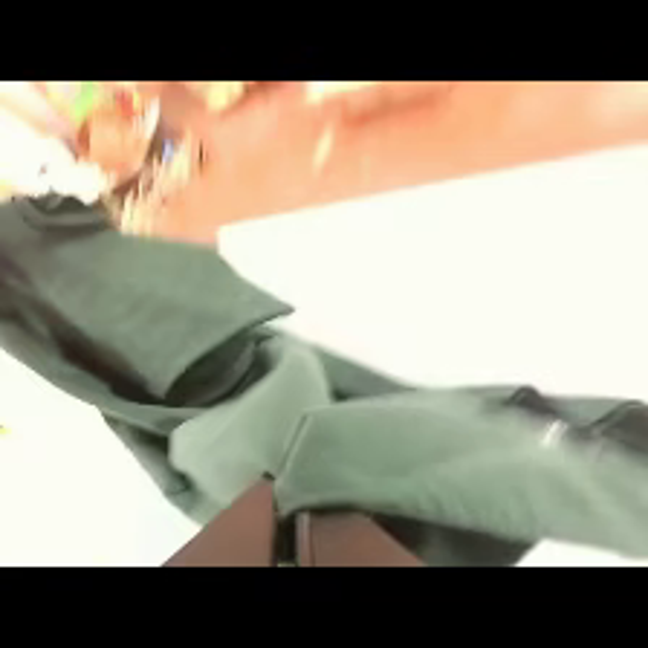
ok so the point at (617, 198) and the point at (253, 533), which one is further away from the camera in this shot
Answer:
The point at (617, 198) is the farther one.
Is the camera closer to the point at (600, 198) than to the point at (357, 527)? Write 1 for yes and 0 for no.
Answer:
0
What's the range from the camera to the point at (536, 279), in centimeters?
Answer:
Roughly 61.3 centimetres from the viewpoint.
Does the point at (614, 368) or the point at (472, 316) sit farther from the camera?
Answer:
The more distant is the point at (472, 316).
Quick check: how far is the point at (357, 527) from the point at (472, 316), in centimeters?
Answer:
52.6 centimetres
